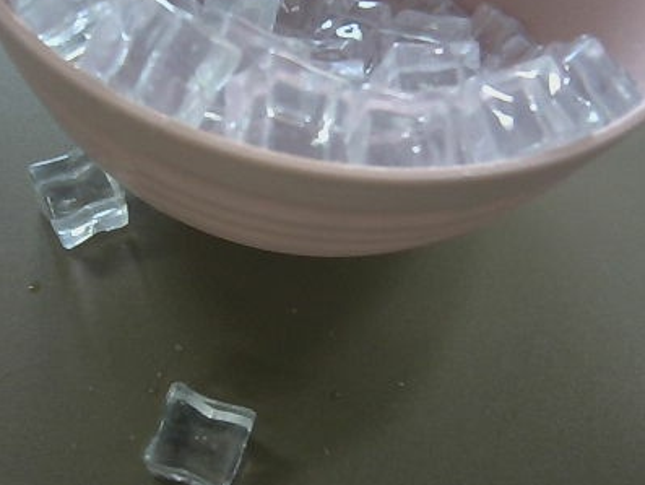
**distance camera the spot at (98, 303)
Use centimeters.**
22.6 cm

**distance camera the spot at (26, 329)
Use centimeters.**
21.8 cm

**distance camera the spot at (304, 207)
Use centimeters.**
16.1 cm

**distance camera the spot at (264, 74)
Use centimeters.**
17.1 cm

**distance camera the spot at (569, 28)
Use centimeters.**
23.9 cm

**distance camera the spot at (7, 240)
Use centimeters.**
23.1 cm

